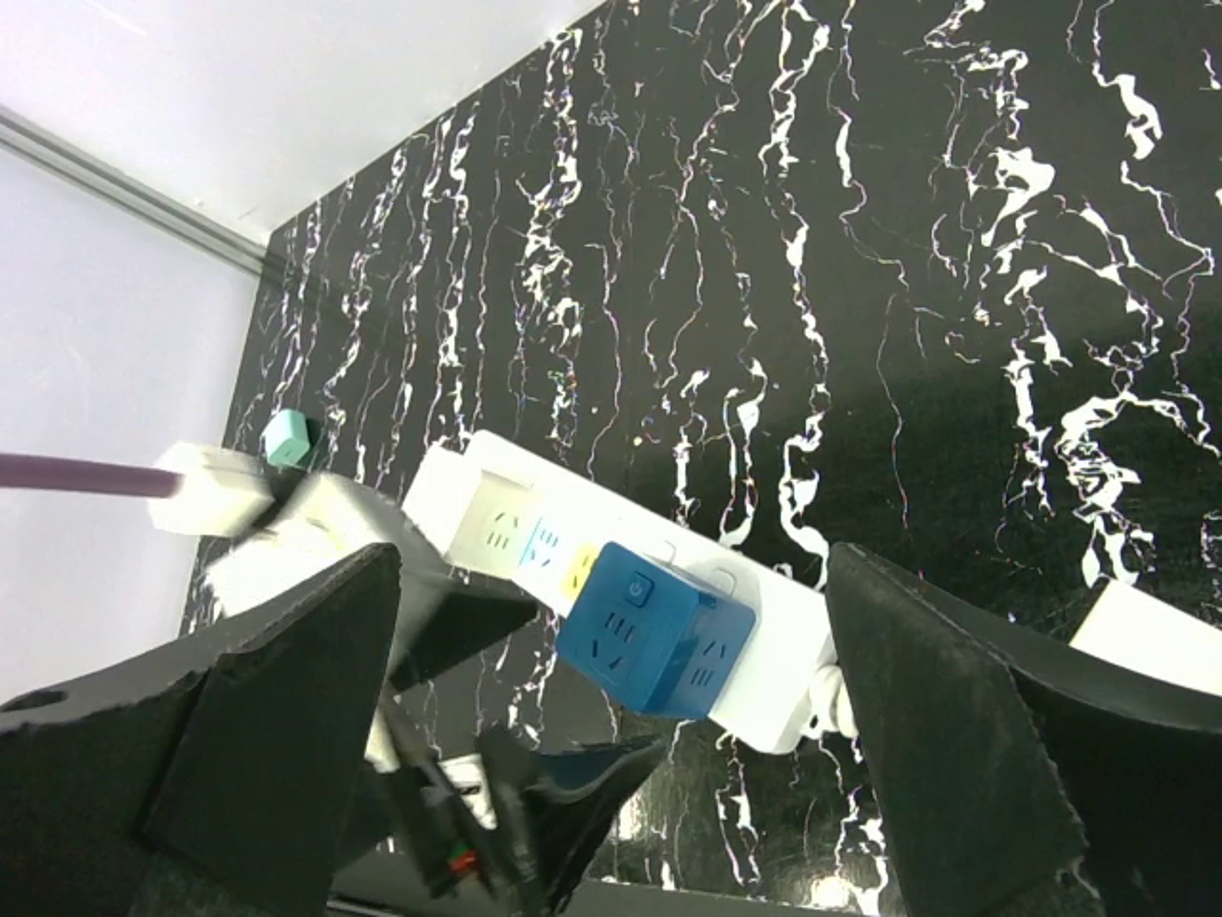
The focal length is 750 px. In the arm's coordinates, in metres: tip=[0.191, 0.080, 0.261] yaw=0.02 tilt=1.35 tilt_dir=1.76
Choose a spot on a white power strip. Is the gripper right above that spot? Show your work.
White power strip: at (558, 520)
Going straight down, the gripper lands at: (958, 693)
Error right in the image ≈ -0.208 m
Error up in the image ≈ 0.119 m
Image right, in the arm's axes = (cos(yaw), sin(yaw)) = (cos(0.02), sin(0.02)) = (1.000, 0.020)
Image up, in the arm's axes = (-sin(yaw), cos(yaw)) = (-0.020, 1.000)
Move = error right × image right + error up × image up = -0.208 × (1.000, 0.020) + 0.119 × (-0.020, 1.000) = (-0.210, 0.115) m
Goal = tip + move = (0.191, 0.080) + (-0.210, 0.115) = (-0.019, 0.195) m
Length of the move = √((-0.210)² + 0.115²) = 0.239 m
Lined up (within 0.02 m)? 0.239 ≥ 0.02, so no
